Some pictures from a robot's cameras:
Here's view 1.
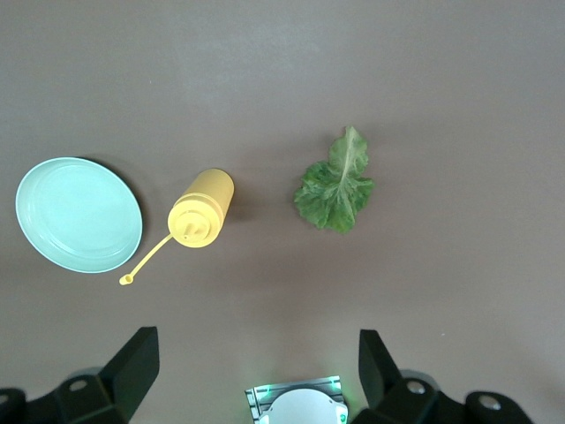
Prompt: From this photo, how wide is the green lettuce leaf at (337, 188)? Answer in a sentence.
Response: That'd be about 10.6 centimetres.

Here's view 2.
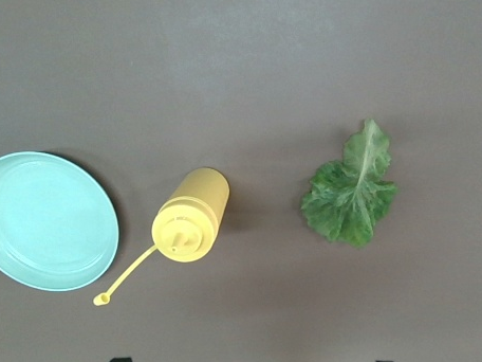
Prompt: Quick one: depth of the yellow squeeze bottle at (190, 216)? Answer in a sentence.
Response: It's about 39.8 centimetres away.

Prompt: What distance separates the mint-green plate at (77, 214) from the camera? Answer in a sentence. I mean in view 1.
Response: The mint-green plate at (77, 214) sits about 56.2 centimetres away.

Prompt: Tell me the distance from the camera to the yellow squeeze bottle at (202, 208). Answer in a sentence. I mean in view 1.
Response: The yellow squeeze bottle at (202, 208) sits about 39.7 centimetres away.

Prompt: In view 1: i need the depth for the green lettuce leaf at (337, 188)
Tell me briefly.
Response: 54.2 centimetres.

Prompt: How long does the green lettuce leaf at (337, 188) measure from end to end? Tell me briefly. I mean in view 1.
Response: 15.9 centimetres.

